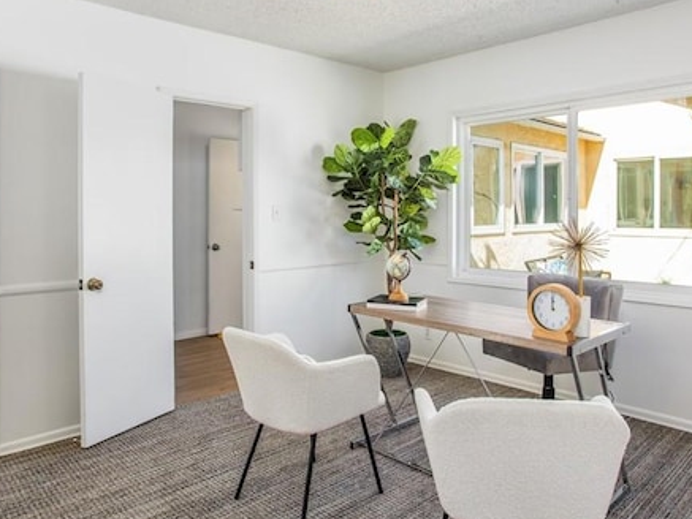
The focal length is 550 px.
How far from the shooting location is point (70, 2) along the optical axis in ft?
11.0

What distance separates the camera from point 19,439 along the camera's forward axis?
324cm

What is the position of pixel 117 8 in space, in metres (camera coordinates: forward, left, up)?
(3.52, 1.41, 1.57)

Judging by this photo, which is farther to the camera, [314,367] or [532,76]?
[532,76]

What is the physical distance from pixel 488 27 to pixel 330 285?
7.79 feet

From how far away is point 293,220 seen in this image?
4500mm

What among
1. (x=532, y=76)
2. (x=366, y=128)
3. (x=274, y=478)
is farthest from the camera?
(x=366, y=128)

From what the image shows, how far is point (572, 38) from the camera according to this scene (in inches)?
144

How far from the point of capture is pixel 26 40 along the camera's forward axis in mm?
3216

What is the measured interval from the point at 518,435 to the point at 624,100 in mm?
2843

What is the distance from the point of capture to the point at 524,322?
2.65 meters

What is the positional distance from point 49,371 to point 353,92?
10.4 ft

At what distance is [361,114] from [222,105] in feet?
4.47

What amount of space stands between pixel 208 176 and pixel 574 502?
16.9 ft

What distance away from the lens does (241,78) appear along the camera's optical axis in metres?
4.14

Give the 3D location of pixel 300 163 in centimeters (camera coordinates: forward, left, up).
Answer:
(453, 37, 78)

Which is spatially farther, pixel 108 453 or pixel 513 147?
pixel 513 147

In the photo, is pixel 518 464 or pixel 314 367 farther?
pixel 314 367

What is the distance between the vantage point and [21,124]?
3193mm

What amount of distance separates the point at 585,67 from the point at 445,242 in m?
1.73

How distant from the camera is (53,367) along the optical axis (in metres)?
3.37

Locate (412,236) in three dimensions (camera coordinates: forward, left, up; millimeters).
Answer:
(4378, -535, 184)

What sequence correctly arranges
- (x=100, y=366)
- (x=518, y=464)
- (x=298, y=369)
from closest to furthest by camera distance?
(x=518, y=464), (x=298, y=369), (x=100, y=366)
